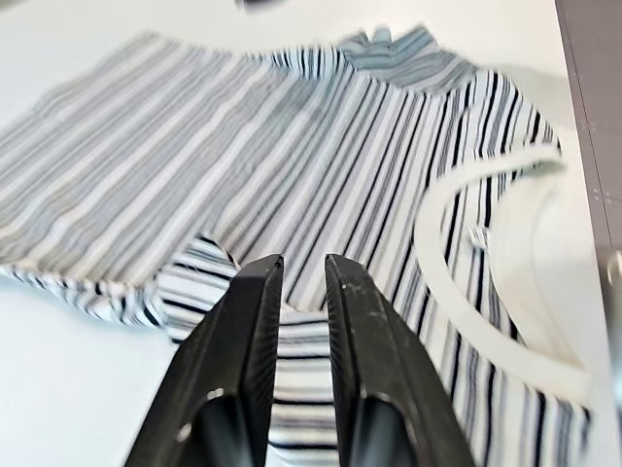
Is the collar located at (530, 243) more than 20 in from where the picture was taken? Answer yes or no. No
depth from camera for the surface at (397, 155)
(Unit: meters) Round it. 0.26
